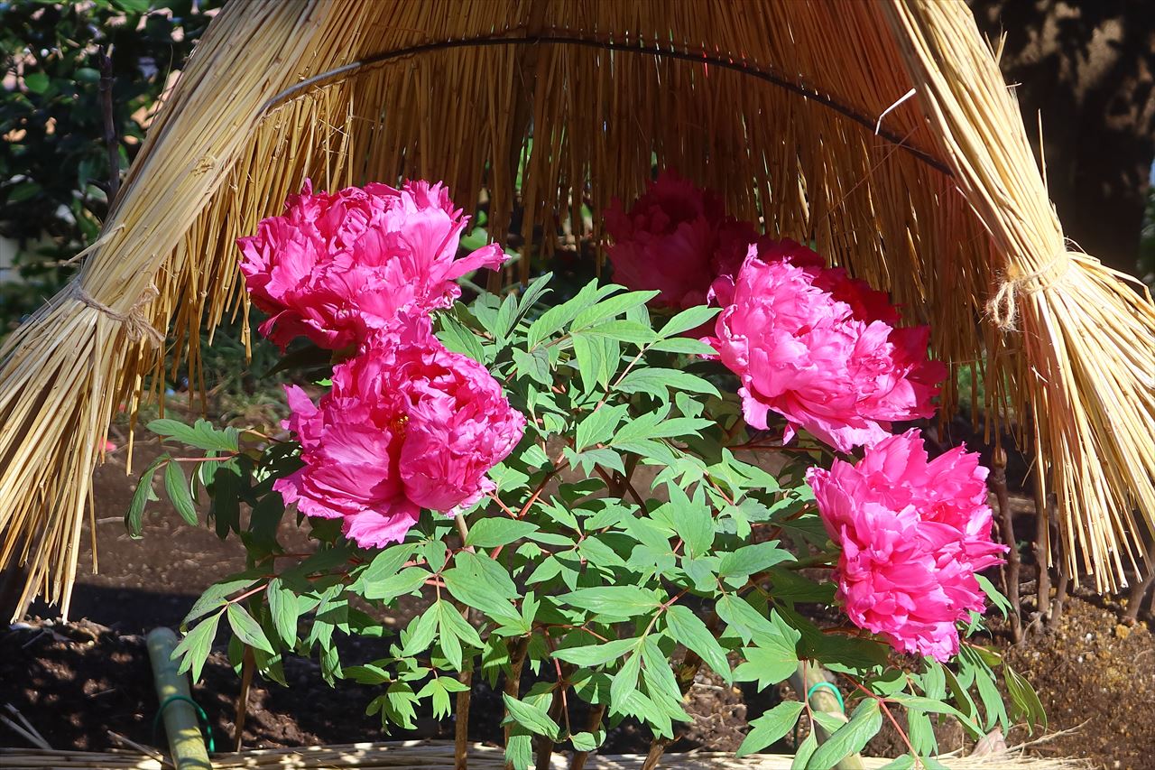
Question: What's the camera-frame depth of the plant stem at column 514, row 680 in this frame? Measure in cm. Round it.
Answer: 117 cm.

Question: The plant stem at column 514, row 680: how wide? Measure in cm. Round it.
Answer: 1 cm.

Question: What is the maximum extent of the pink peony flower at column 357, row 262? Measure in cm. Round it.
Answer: 18 cm.

